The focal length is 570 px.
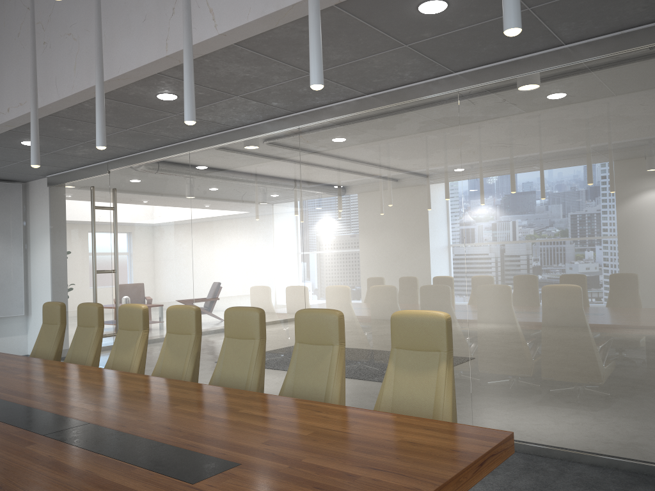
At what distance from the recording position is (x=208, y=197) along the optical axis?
300 inches

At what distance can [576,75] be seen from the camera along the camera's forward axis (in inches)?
187

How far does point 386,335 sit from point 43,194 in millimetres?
7687

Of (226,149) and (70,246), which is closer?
(226,149)

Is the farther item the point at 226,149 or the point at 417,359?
the point at 226,149

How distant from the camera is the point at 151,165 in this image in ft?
27.6

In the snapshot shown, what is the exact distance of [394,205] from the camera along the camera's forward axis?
230 inches

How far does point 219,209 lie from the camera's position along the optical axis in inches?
295

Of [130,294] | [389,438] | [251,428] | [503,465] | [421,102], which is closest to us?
[389,438]

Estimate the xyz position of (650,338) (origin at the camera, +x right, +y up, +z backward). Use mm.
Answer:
(2515, -725, -4420)

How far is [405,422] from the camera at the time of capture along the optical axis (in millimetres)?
2969

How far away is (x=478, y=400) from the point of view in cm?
528

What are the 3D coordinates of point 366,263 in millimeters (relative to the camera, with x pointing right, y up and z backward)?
(413, -194, -6049)

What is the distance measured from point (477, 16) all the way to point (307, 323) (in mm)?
2577

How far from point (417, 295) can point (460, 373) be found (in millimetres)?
849

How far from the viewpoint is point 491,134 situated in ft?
17.1

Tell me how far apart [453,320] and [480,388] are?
664 mm

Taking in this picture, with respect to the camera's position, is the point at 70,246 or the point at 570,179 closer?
the point at 570,179

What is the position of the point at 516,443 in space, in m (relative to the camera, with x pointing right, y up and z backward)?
(1.68, -1.76, -5.05)

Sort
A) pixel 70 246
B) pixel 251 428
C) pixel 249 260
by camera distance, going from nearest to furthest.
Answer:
pixel 251 428, pixel 249 260, pixel 70 246

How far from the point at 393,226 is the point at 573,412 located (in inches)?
93.6

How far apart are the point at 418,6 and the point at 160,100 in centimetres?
310

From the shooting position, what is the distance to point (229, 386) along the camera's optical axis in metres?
4.59
